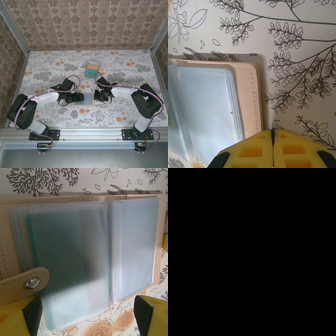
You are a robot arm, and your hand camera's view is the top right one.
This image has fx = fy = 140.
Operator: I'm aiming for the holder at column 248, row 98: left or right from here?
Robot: left
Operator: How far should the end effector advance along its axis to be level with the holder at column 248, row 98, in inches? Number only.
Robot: 0.2
